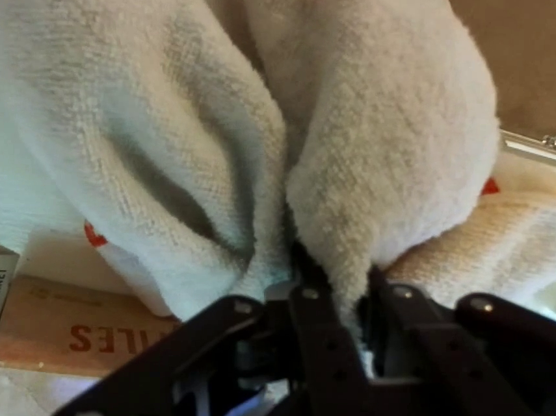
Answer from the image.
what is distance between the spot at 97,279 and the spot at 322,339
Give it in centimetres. 14.4
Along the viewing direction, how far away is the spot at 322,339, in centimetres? 9.9
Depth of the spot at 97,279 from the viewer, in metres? 0.211
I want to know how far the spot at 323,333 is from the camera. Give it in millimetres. 102
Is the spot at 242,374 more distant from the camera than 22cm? no
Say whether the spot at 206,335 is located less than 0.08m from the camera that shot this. no
